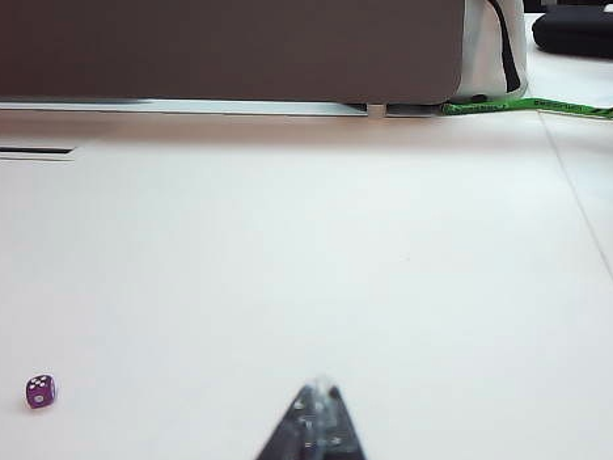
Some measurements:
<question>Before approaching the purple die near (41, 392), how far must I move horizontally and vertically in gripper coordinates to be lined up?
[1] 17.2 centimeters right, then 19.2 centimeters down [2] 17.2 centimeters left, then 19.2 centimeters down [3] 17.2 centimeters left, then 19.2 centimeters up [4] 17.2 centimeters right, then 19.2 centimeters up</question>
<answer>[2]</answer>
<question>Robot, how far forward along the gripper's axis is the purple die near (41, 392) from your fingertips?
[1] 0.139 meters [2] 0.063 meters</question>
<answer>[1]</answer>
